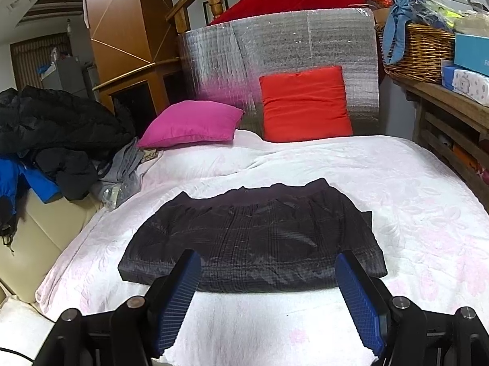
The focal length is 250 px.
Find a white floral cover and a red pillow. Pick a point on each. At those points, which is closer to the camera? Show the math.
White floral cover: pixel (402, 185), depth ≈ 63.0 cm
Red pillow: pixel (306, 104), depth ≈ 107.4 cm
Compare the depths: 63.0 < 107.4
Answer: white floral cover
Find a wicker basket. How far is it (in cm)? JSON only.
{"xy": [418, 52], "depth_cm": 65.0}
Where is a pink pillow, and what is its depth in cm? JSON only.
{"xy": [193, 124], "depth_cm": 88.3}
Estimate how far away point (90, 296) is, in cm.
45.2
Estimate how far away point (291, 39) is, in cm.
105.0
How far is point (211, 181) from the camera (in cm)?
84.5
